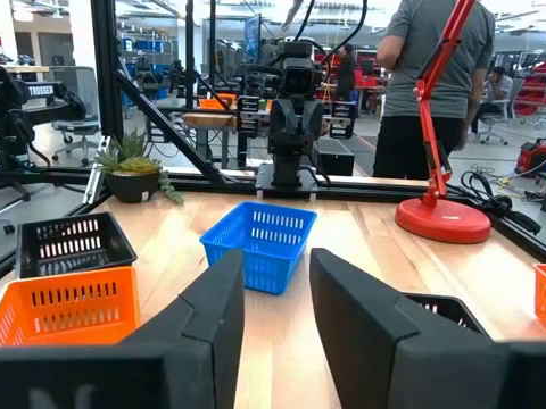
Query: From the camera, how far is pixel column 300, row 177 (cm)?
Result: It's roughly 82.7cm from the lens.
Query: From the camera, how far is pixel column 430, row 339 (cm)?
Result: It's roughly 5.9cm from the lens.
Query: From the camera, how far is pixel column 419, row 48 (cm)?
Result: It's roughly 133.2cm from the lens.
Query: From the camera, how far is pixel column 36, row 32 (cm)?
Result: It's roughly 362.0cm from the lens.
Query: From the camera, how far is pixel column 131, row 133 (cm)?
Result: It's roughly 76.9cm from the lens.
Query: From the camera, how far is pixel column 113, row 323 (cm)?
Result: It's roughly 34.6cm from the lens.
